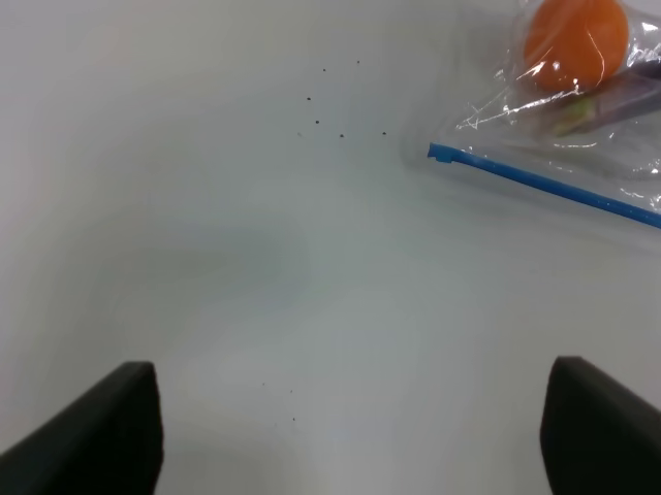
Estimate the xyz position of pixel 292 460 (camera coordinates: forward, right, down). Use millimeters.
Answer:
(410, -28, 136)

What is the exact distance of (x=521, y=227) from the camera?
49.7cm

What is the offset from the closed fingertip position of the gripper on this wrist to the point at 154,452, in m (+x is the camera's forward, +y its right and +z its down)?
(0.007, -0.041, 0.011)

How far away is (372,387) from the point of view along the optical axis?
0.435 metres

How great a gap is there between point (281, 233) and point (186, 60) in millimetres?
193

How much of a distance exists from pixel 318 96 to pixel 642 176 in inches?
10.97

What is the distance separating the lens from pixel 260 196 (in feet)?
1.630

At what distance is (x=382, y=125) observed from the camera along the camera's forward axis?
535 millimetres

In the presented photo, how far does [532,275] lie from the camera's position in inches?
18.82

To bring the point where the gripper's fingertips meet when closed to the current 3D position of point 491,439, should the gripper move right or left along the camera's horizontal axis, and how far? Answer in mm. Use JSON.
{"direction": "right", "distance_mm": 100}

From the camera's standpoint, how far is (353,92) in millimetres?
550

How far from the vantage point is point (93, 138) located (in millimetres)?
513

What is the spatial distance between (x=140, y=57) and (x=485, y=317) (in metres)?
0.370

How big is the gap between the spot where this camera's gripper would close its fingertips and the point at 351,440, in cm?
30.9

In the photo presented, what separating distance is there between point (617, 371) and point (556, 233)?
11.4 centimetres

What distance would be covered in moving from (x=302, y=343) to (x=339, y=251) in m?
0.079

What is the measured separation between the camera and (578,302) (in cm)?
47.0

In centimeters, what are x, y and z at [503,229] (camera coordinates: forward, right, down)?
(49.5, 13.2, -1.7)

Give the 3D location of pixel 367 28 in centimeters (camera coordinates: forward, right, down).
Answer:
(58.7, 2.9, -20.8)

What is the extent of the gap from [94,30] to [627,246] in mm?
491

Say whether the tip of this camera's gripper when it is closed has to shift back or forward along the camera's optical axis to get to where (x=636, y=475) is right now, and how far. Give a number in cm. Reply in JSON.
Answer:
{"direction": "back", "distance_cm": 3.4}

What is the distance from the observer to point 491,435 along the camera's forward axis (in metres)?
0.422
